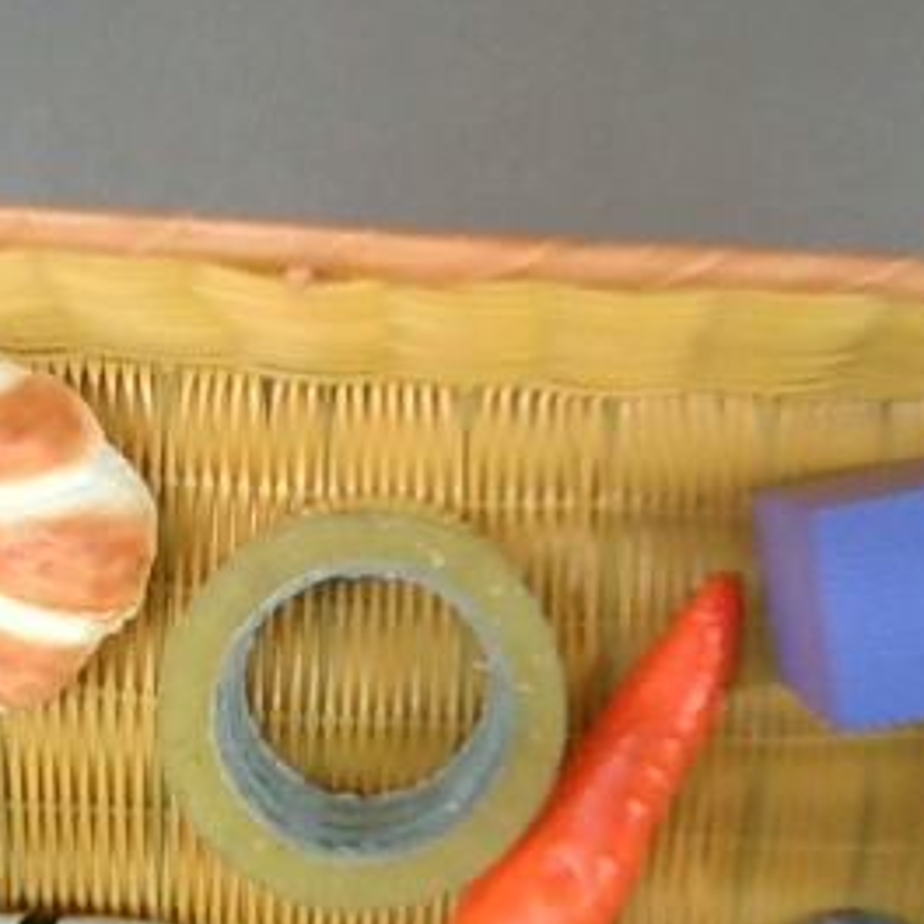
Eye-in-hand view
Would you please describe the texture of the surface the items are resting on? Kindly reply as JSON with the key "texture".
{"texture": "woven"}
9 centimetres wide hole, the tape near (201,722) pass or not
no
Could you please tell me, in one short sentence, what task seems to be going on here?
The gripper seems to be positioned over a woven basket of assorted objects, perhaps to pick one up.
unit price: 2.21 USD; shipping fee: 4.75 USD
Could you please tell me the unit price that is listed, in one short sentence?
The unit price is 2.21 USD.
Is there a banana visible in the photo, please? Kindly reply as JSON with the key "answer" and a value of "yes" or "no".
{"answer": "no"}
